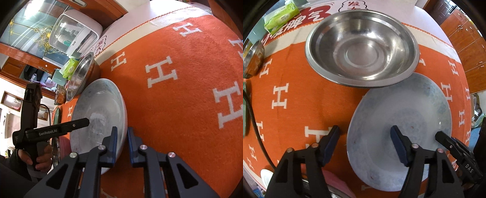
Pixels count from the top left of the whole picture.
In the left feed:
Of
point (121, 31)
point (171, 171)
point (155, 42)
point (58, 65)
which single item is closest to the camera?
point (171, 171)

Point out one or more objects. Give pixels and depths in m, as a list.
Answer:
- pale plate (98, 119): 0.169 m

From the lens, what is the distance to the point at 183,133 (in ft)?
0.267

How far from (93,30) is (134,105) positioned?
0.465 meters

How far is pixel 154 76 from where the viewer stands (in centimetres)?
12.6

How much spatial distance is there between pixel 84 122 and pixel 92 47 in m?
0.468

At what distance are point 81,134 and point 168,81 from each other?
0.199 meters

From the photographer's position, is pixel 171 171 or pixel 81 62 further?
pixel 81 62

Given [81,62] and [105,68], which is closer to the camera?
[105,68]

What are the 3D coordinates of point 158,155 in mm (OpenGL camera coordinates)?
(33, -44, -68)

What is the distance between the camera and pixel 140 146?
7.7 centimetres

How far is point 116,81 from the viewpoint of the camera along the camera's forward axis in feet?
0.596

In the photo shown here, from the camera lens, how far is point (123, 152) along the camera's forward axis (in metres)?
0.124

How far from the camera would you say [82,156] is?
0.219 ft

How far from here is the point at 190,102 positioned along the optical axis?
3.29 inches

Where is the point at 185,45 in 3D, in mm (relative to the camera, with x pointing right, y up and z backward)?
(100, 92, -97)

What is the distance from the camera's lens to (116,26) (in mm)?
321

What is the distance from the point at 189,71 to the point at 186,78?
0.039 ft
